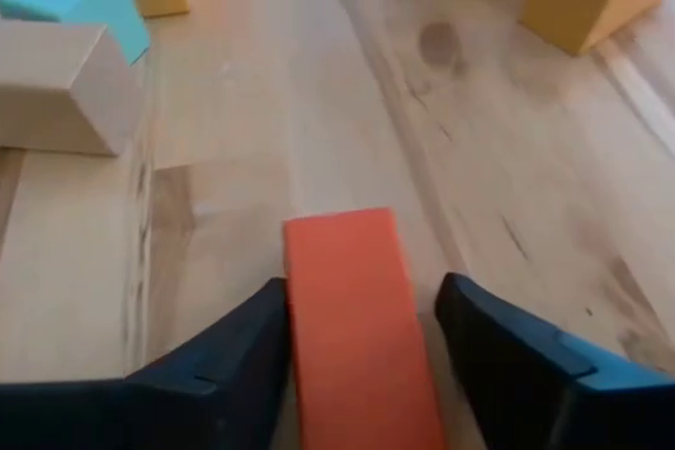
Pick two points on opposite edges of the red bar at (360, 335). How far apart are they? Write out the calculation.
True size ≈ 2.5 cm
Edge pixels: (292, 341), (421, 330)
Size in pixels = √((421 - 292)² + (341 - 330)²) = 129 px
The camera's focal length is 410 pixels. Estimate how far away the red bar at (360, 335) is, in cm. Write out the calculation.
Distance = focal length × true size / size in pixels = 410 × 2.5 / 129 = 7.9 cm
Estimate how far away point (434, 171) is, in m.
0.107
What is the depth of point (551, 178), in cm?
10.7
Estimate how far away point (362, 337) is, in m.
0.078
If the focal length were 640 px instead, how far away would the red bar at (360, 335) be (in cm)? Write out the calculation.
Distance = focal length × true size / size in pixels = 640 × 2.5 / 129 = 12.4 cm
